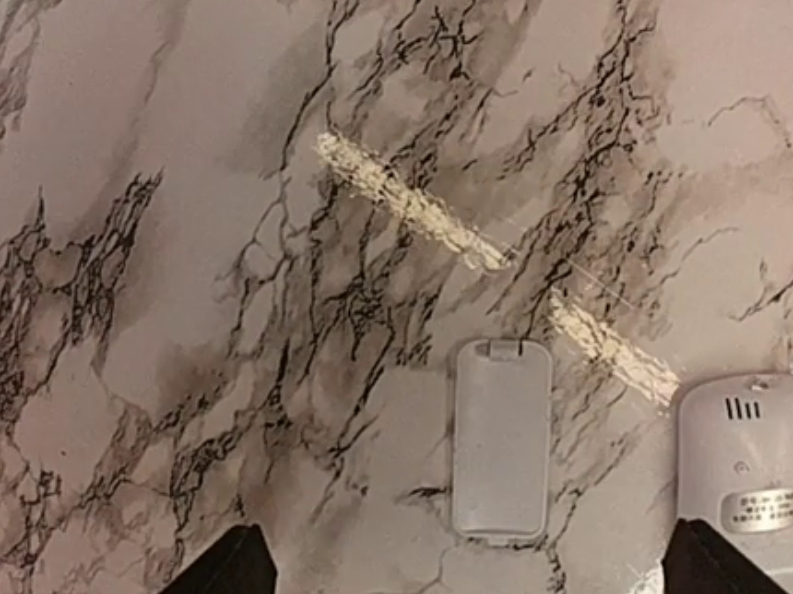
Question: Compute the distance along the gripper's forward axis from the finger tips to the thin white cover at <500, 441>. Tell me briefly.
Answer: 0.072 m in the pointing direction.

